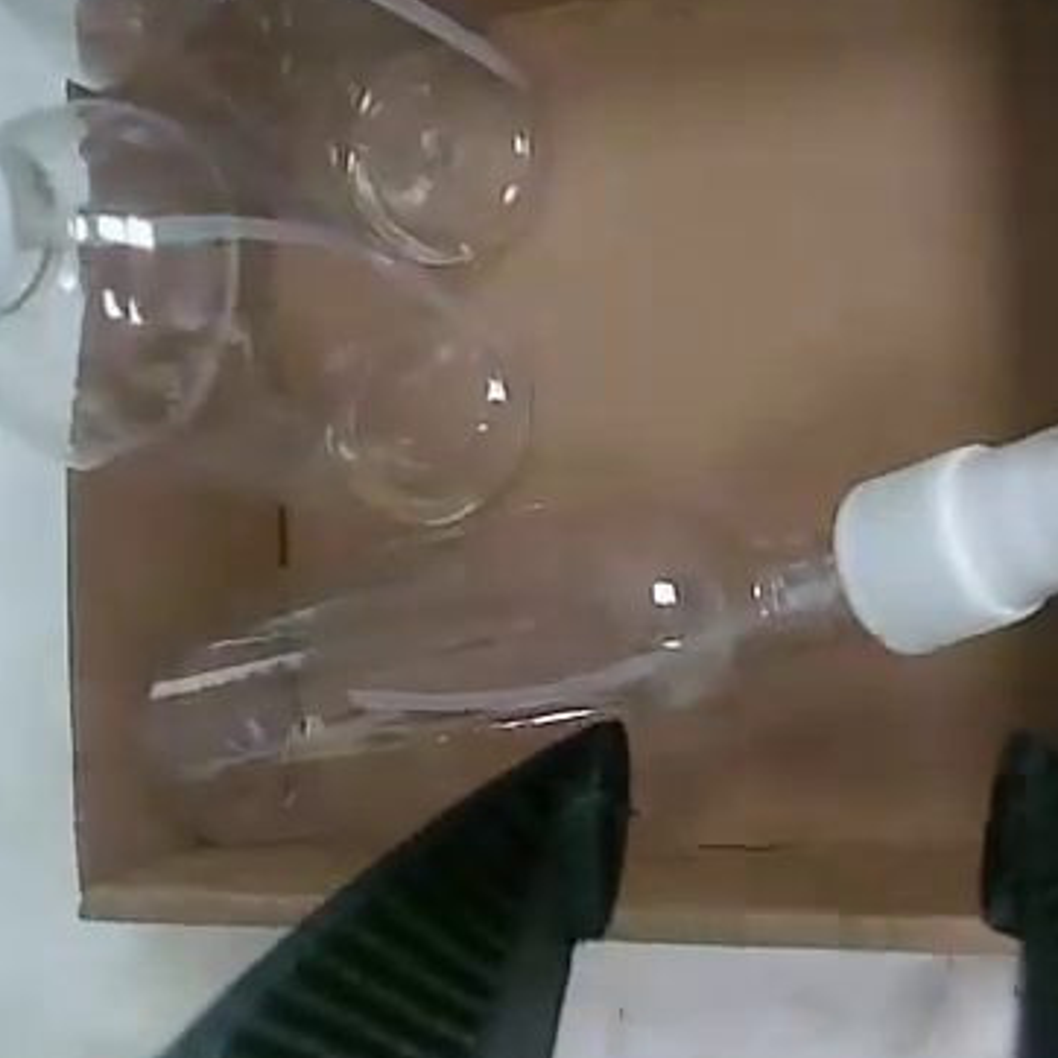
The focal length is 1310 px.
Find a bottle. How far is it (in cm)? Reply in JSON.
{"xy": [545, 618], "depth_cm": 22.4}
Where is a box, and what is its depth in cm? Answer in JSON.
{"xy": [878, 211], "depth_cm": 21.7}
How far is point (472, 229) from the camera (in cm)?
23.4
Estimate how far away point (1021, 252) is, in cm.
21.1
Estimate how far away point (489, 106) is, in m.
0.235
